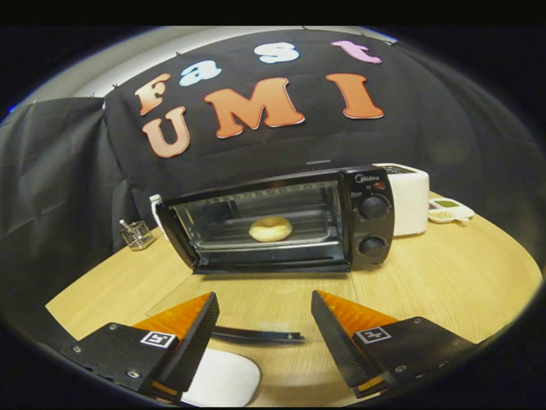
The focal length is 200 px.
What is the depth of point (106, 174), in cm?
106.8
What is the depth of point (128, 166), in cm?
113.4
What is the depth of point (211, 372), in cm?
17.2
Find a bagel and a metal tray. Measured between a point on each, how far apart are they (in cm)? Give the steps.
Bagel: at (269, 230), depth ~ 32.2 cm
Metal tray: at (228, 237), depth ~ 38.4 cm
Difference in the image plane ~ 7.9 cm
Depth difference = 38.4 - 32.2 = 6.2 cm
Straight-line distance = sqrt(difference in the image plane**2 + depth difference**2) = sqrt(7.9**2 + 6.2**2) = 10.0 cm
